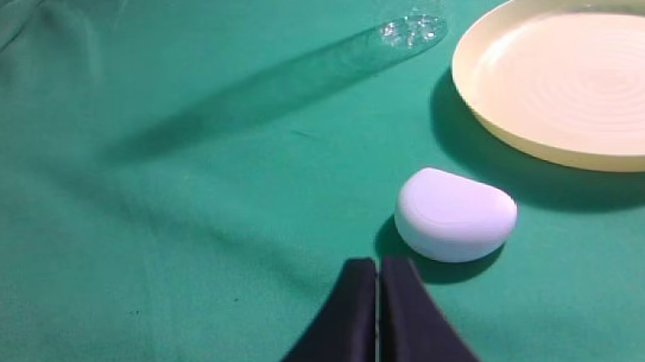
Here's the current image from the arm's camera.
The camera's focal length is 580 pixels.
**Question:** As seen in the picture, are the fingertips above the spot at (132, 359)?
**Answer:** yes

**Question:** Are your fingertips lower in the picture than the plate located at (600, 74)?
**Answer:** yes

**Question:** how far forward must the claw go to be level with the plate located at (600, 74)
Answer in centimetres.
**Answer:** 25.5 cm

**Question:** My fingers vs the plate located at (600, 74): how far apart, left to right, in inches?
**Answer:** right: 5.5 in

